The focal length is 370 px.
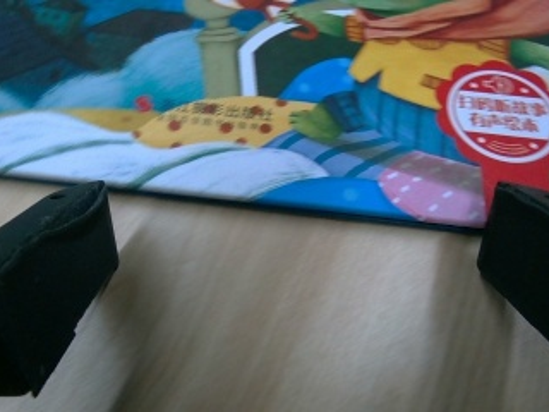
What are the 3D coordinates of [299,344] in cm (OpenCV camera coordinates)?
(0.6, 3.2, 8.7)

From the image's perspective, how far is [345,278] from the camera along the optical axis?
93mm

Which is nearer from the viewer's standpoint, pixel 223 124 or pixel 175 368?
pixel 175 368

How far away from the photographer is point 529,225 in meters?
0.072

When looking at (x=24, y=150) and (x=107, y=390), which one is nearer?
(x=107, y=390)

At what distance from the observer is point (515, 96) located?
0.116 m

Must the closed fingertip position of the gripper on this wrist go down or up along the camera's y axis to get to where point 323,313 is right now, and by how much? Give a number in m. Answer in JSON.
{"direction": "down", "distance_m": 0.030}

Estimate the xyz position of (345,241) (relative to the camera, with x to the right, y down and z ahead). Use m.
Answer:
(0.018, 0.009, 0.097)

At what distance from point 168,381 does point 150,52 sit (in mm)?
98

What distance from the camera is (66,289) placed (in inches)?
2.59

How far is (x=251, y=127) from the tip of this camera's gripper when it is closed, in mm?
21

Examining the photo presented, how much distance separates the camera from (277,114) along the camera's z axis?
0.365 ft

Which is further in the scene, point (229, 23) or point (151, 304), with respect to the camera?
point (229, 23)

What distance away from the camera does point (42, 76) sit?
0.378ft

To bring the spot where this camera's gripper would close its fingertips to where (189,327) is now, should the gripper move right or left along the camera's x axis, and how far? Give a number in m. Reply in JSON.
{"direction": "left", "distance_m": 0.024}

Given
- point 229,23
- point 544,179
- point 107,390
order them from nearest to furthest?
point 107,390, point 544,179, point 229,23

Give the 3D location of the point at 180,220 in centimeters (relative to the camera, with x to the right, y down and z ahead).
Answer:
(-2.5, 0.4, 9.8)

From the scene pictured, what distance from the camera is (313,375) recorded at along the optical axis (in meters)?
0.085

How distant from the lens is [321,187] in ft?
0.334

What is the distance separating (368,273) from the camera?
0.308 feet

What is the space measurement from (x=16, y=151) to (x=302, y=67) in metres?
0.088

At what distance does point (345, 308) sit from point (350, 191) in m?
0.031

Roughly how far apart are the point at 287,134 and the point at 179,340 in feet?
0.204

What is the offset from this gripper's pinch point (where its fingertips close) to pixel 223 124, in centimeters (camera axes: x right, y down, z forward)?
(-1.9, -1.9, 0.2)

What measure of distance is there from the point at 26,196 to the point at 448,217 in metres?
0.112

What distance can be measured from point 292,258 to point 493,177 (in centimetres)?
6.1

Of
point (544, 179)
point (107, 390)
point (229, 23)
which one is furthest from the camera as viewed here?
point (229, 23)
